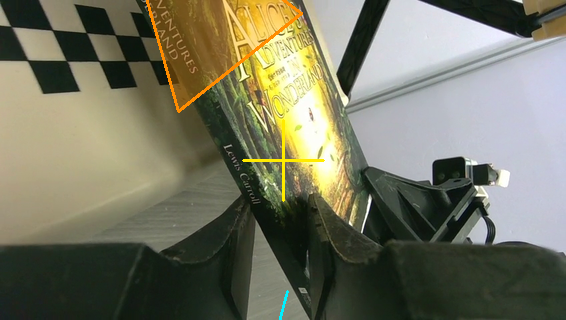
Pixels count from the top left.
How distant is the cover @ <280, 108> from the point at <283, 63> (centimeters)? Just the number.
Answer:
3.2
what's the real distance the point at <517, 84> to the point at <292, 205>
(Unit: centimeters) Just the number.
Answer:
84.6
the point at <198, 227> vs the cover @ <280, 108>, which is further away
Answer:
point at <198, 227>
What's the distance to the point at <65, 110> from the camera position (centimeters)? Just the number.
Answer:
10.3
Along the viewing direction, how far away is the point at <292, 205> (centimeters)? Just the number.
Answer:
13.3
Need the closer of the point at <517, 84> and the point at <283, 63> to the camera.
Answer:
point at <283, 63>
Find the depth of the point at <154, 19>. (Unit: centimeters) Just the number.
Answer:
9.5
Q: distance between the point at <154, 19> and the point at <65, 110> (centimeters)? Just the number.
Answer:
4.7
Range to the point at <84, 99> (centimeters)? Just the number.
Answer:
10.9
